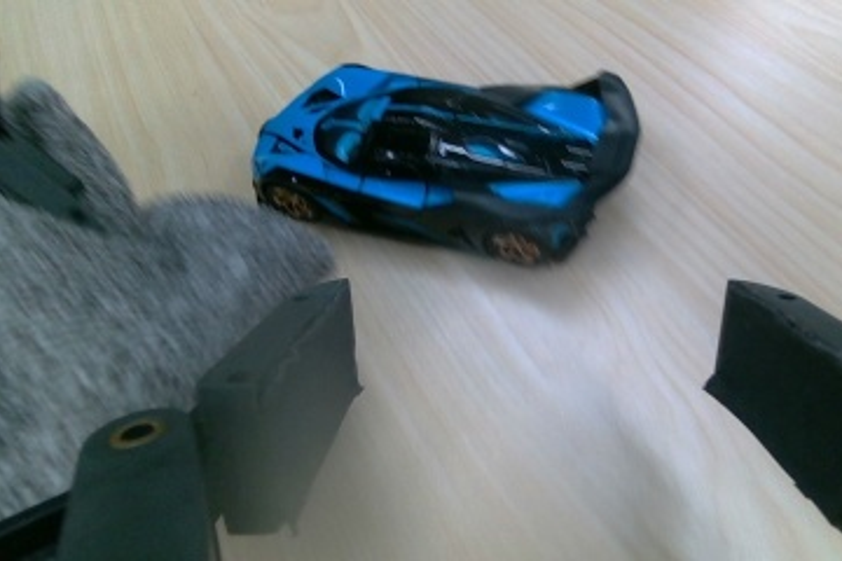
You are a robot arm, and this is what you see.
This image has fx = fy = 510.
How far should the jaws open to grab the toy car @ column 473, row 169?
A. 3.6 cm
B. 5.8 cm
B
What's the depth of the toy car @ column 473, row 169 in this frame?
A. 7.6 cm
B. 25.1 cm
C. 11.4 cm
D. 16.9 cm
D
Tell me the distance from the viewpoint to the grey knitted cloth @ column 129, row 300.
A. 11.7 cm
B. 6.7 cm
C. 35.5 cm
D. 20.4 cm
A
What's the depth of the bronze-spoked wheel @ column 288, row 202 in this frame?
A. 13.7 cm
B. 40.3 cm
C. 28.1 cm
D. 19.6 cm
D
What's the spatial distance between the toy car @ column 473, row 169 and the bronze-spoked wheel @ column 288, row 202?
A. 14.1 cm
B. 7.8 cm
B
